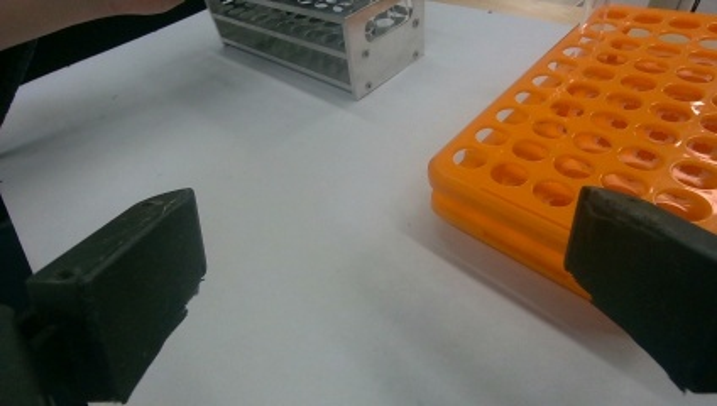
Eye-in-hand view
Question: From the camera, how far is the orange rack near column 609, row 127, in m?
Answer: 0.199m

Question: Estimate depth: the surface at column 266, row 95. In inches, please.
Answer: 14.5in

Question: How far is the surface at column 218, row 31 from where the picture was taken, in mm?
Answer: 450mm

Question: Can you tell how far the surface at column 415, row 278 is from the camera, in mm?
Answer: 207mm

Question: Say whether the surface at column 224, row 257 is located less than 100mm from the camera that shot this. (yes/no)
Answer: No

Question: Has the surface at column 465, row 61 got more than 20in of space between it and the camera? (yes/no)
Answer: No

